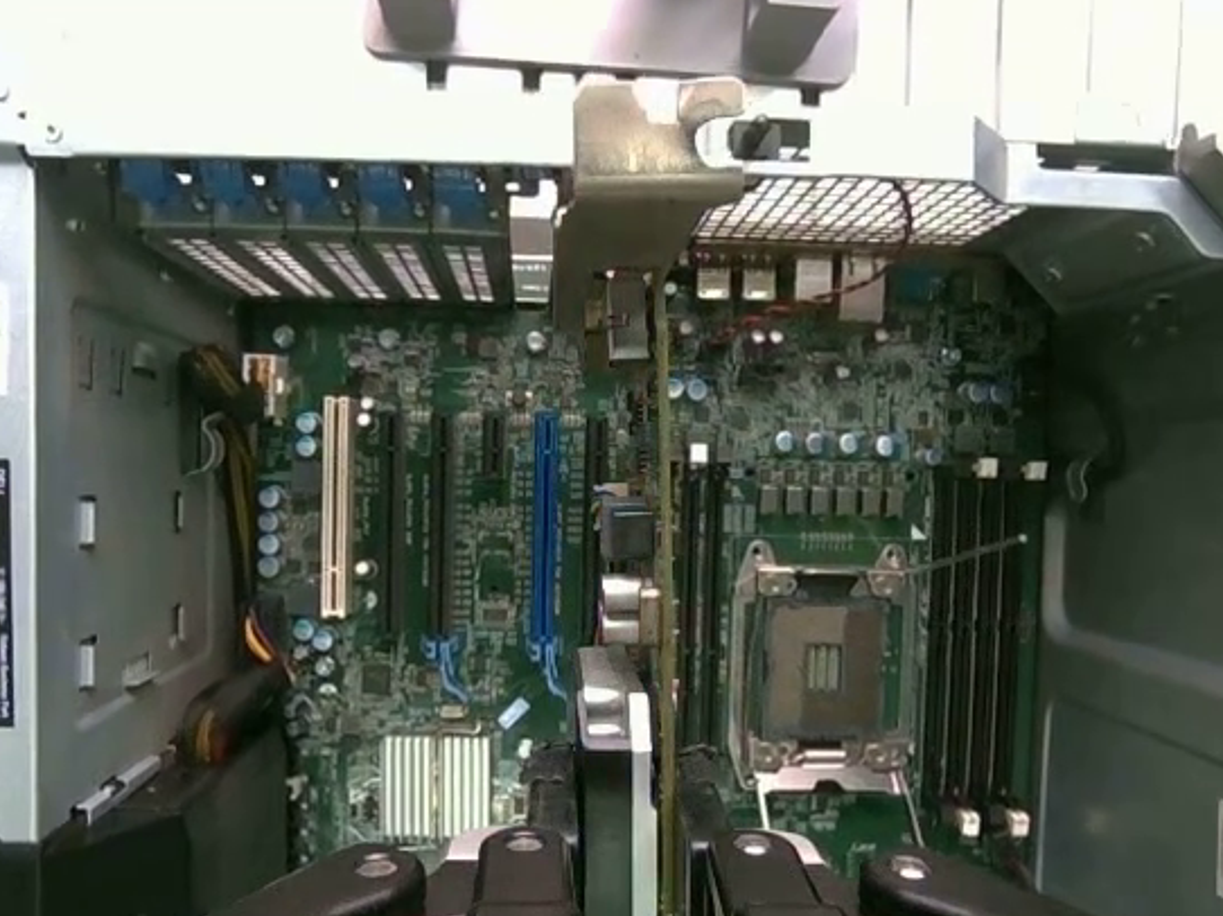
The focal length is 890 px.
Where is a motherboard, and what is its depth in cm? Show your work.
Position in the image: (459, 459)
Edges: (260, 565), (1034, 565)
Size in pixels = 1034 - 260 = 774 px
Real size ≈ 31.4 cm
Distance = focal length × real size / size in pixels = 890 × 31.4 / 774 = 36.1 cm
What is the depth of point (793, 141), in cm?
20.9
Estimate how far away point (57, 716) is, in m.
0.221
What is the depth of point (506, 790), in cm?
35.9
